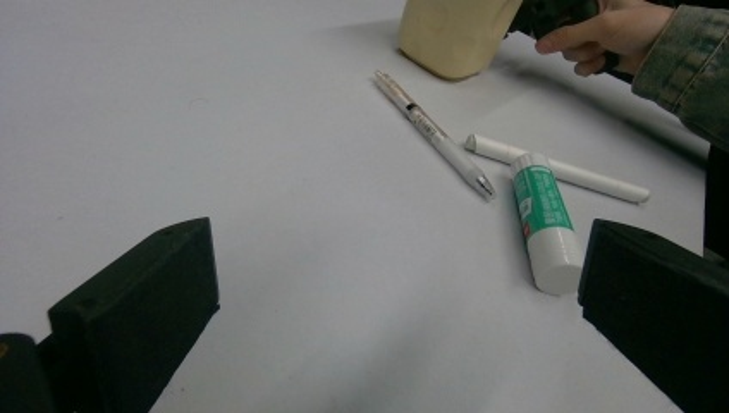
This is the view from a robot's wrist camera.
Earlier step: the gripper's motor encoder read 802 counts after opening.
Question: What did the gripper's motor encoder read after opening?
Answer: It read 802 counts.

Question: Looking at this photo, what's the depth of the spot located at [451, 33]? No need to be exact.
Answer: 13 inches

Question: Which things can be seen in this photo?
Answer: There is a click pen, a thin white stick, a glue stick, a pale yellow container, a person's hand and two gripper jaws on a white surface.

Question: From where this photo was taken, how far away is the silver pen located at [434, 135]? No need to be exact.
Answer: 10 inches

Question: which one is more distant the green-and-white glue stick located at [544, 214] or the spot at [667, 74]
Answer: the spot at [667, 74]

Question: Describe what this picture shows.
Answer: A gripper is open over a white surface where a few small stationery-like items lie, while a person's hand is near a pale container at the top.

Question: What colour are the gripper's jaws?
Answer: The gripper's jaws are black.

